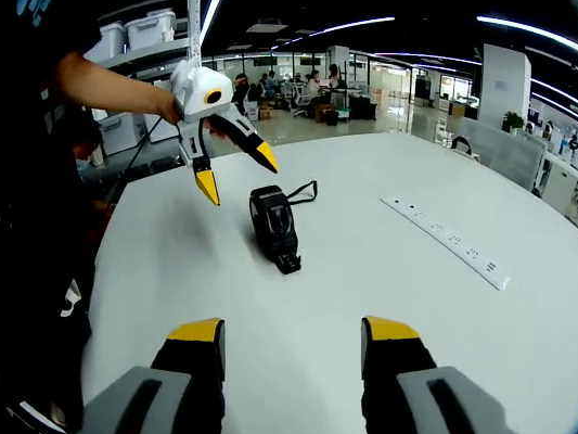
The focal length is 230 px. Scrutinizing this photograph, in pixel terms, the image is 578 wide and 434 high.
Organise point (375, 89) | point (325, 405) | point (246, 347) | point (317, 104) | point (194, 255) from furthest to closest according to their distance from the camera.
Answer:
1. point (375, 89)
2. point (317, 104)
3. point (194, 255)
4. point (246, 347)
5. point (325, 405)

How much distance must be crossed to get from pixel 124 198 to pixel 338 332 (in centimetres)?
60.3

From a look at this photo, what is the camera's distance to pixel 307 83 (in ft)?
15.68

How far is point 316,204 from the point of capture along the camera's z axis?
0.43m

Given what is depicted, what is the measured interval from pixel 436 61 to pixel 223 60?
18.766ft

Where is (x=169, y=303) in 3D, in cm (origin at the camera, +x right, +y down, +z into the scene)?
(-15.1, 11.0, 24.8)

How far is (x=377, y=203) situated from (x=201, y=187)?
1.052 ft

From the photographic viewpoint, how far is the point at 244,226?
1.250ft

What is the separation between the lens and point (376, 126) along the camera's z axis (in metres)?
4.06

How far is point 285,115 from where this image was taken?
500.7 centimetres

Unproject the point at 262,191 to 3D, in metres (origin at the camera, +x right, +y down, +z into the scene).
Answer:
(-0.035, -0.034, 0.304)

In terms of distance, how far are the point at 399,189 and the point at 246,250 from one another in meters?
0.36

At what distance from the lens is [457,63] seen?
374.4 centimetres

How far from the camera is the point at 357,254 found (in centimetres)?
31.4

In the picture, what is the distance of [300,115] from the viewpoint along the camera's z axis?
15.938 ft

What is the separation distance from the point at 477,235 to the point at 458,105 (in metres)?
6.04

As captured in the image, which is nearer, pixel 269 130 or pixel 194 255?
pixel 194 255

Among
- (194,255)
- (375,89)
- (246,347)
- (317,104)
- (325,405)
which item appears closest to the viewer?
(325,405)

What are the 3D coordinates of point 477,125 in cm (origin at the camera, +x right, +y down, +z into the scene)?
(81.7, -39.2, 68.2)

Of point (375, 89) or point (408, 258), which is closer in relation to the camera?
point (408, 258)

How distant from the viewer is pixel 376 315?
0.752 feet

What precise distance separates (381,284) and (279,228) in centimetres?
14.9

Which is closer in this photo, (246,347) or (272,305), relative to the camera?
(246,347)
